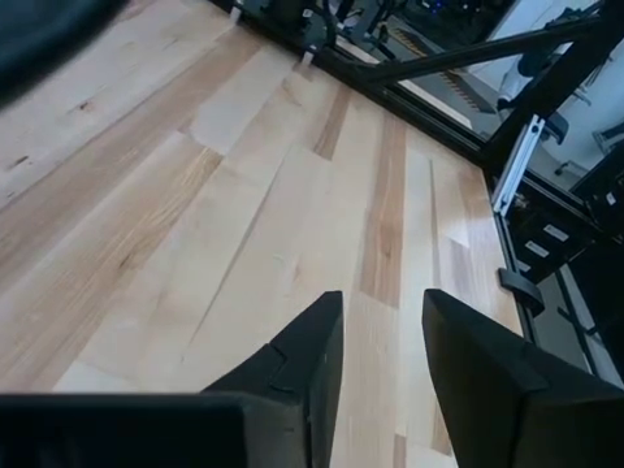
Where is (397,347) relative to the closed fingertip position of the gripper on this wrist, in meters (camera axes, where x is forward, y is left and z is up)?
(0.200, -0.044, -0.065)

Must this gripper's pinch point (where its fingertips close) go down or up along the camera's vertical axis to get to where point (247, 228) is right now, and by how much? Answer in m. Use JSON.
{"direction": "up", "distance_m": 0.024}

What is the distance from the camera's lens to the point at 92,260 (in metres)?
0.247

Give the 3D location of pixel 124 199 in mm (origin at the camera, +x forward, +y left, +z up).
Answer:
(287, 122, 23)

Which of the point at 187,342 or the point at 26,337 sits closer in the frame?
the point at 26,337

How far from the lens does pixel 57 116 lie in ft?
1.018

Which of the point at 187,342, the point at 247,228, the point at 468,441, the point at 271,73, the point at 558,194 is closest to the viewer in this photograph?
the point at 468,441

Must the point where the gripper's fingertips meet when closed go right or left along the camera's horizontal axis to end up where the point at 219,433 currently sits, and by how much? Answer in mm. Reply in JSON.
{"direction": "left", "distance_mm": 28}

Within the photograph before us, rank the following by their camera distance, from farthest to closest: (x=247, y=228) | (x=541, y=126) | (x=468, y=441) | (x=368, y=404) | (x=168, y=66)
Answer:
(x=541, y=126), (x=168, y=66), (x=247, y=228), (x=368, y=404), (x=468, y=441)

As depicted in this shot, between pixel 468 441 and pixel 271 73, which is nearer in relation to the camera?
pixel 468 441

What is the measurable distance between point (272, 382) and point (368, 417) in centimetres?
22.1

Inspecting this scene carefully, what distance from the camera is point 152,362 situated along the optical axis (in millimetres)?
224

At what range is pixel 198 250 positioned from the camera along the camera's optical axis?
0.286 m

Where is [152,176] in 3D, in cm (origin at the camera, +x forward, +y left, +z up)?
(31.2, 11.3, 4.1)

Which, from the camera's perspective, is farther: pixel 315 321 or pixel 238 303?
pixel 238 303

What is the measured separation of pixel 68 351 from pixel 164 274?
0.067 m

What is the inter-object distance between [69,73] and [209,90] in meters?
0.121

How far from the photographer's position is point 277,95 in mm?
487

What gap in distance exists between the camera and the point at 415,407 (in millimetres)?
278

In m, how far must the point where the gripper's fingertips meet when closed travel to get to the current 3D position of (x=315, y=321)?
0.030

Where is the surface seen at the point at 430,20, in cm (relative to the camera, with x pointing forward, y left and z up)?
(350.7, -101.6, 182.4)

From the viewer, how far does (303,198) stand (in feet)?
1.246

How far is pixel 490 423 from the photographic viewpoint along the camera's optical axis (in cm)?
6.7

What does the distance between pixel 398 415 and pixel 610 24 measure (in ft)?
1.746

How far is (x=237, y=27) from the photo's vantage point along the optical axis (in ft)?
1.838

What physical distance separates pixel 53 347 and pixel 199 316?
0.072 m

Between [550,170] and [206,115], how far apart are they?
153.49 inches
